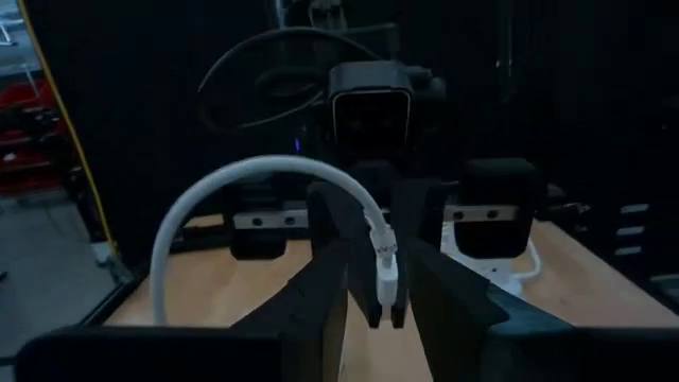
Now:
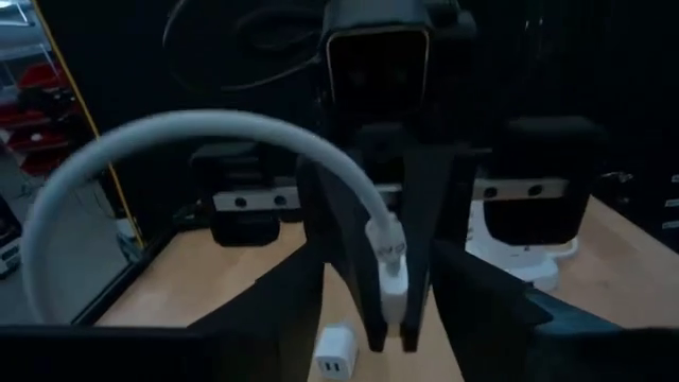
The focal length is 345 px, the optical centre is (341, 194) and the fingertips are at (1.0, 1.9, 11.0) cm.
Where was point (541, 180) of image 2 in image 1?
[497, 207]
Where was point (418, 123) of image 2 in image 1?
[398, 161]
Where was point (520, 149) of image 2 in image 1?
[477, 184]
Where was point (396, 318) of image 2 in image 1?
[388, 301]
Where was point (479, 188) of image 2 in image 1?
[448, 212]
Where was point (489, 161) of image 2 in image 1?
[458, 191]
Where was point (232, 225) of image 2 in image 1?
[247, 241]
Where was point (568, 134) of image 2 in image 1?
[512, 174]
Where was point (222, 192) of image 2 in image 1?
[241, 213]
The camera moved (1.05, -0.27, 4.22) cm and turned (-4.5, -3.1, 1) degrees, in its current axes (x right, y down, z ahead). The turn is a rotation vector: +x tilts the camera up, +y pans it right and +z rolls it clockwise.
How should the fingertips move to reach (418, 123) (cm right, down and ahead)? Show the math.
Match in image 1: (398, 161)
Lens distortion: small
With the camera's turn undone = (398, 161) rotated by (4.5, 3.1, -1) degrees = (417, 132)
Parallax in y = 132 − 123 = 9 px, too small to triangulate
Depth by eye ≈ 18.0 cm
Right of the camera = (x − centre x) × depth ÷ focal length = (418 − 341) × 18.0 ÷ 345 = 4.0 cm
Down from the camera = (y − centre y) × depth ÷ focal length = (123 − 194) × 18.0 ÷ 345 = -3.7 cm
Offset = (right, down, depth) − fingertips = (4.0, -3.7, 18.0) − (1.0, 1.9, 11.0) = (3.0, -5.6, 7.0) cm
Between the fingers? no
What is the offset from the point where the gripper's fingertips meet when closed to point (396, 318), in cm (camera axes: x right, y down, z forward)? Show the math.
Match in image 1: (388, 301)
Lens distortion: small
With the camera's turn undone = (388, 301) rotated by (4.5, 3.1, -1) degrees = (408, 272)
Parallax in y = 272 − 318 = -46 px
Pixels from centre = 272 − 194 = 78 px
Depth = (focal length × move down − pixels from centre × move ahead) ÷ parallax = (345 × (-0.27) − 78 × 4.22) ÷ (-46) = (-93.15 − 329.16) ÷ (-46) = -422.31 ÷ (-46) = 9.2 cm
Right of the camera = (x − centre x) × depth ÷ focal length = (396 − 341) × 9.2 ÷ 345 = 1.5 cm
Down from the camera = (y − centre y) × depth ÷ focal length = (318 − 194) × 9.2 ÷ 345 = 3.3 cm
Offset = (right, down, depth) − fingertips = (1.5, 3.3, 9.2) − (1.0, 1.9, 11.0) = (0.5, 1.4, -1.8) cm
Between the fingers? yes
